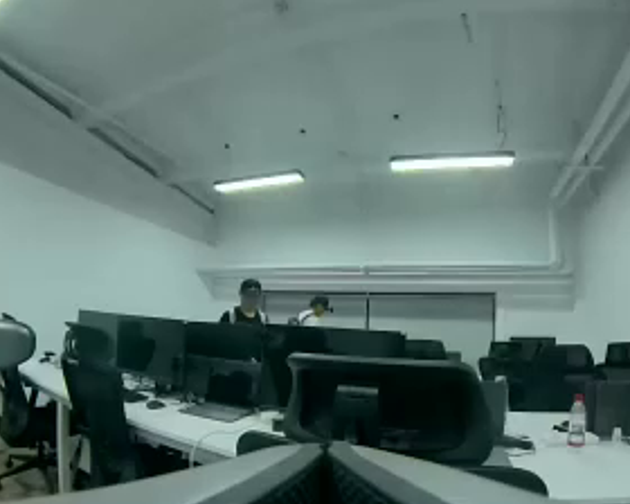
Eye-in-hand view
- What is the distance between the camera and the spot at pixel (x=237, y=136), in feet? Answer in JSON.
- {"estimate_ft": 13.8}
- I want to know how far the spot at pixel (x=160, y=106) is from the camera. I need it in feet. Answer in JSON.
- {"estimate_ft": 12.0}
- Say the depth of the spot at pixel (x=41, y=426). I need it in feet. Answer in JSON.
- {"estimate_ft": 6.1}
